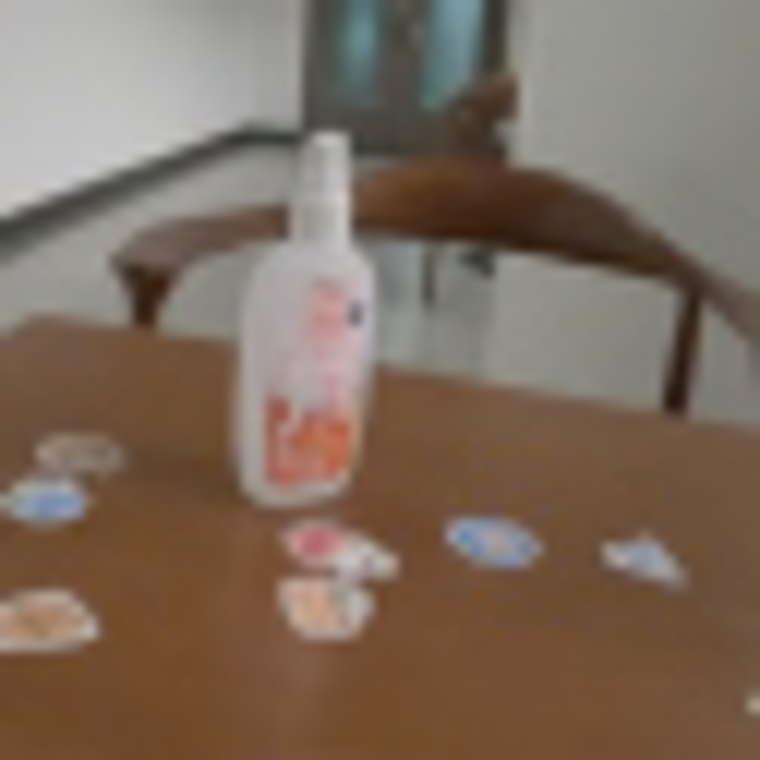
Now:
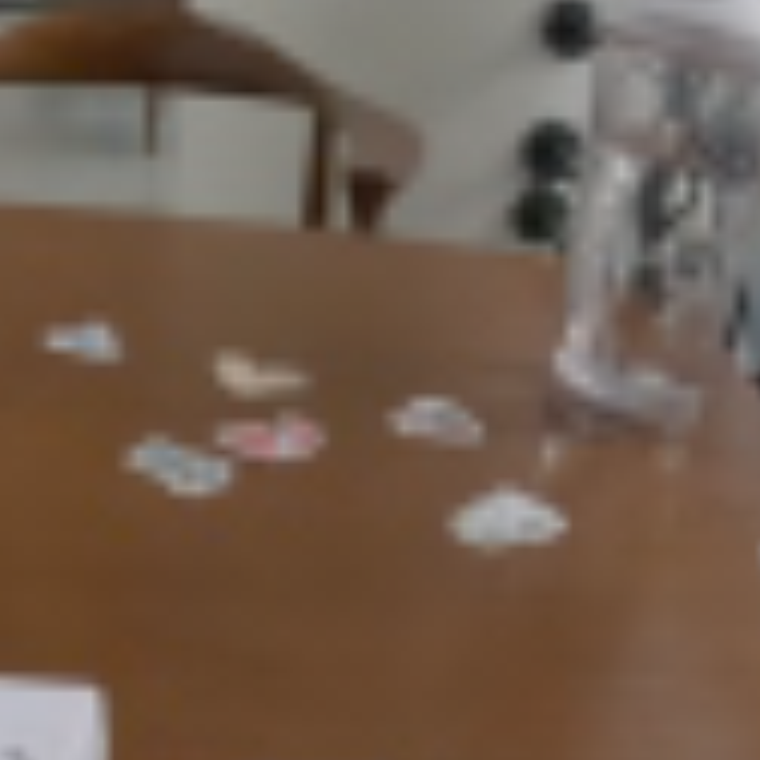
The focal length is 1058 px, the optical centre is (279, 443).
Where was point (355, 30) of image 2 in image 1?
[694, 202]
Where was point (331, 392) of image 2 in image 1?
out of view
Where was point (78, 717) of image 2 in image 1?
out of view
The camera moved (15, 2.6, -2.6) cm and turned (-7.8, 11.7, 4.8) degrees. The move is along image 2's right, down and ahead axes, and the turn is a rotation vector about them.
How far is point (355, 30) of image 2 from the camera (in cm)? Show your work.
In image 1: (694, 202)
Lens distortion: too large to triangulate
Depth ≈ 143.2 cm
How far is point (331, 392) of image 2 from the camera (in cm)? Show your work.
In image 1: out of view, so can't triangulate
Depth ≈ 45.0 cm
